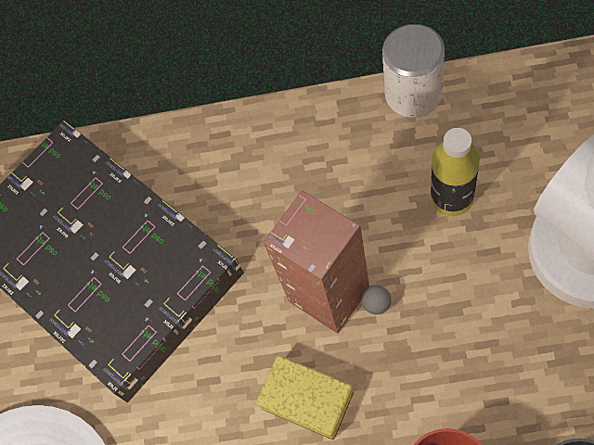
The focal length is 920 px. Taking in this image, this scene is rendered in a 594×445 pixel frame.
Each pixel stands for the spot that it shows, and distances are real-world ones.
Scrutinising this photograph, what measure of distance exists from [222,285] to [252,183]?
152 millimetres

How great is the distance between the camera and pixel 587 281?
1040 mm

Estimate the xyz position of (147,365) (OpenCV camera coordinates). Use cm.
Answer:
(-17.4, 16.7, 106.3)

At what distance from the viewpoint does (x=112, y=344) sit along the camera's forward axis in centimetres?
105.8

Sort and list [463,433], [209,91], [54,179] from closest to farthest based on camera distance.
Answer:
[463,433]
[54,179]
[209,91]

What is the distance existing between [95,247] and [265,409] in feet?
0.932

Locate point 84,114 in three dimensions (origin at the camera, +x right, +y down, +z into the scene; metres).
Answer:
(-0.484, -0.247, 2.089)

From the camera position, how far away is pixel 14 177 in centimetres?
115.7

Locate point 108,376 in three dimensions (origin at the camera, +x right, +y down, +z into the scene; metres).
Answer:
(-0.216, 0.176, 1.044)

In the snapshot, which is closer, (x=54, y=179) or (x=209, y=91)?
(x=54, y=179)

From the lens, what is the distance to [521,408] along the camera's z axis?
1030 millimetres

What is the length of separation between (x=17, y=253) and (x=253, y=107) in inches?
14.05

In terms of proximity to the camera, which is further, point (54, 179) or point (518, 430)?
point (54, 179)

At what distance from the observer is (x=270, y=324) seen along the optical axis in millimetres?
1102

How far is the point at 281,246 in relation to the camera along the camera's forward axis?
0.916m

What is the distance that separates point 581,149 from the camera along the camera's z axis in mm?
935

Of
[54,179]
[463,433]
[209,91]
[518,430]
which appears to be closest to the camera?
[463,433]

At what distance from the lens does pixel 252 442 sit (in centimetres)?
105.2

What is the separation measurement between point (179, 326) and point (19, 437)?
0.231 metres

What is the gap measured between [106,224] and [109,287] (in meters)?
0.082

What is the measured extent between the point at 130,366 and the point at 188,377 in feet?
0.256

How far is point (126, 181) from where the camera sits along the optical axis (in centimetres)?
113.6
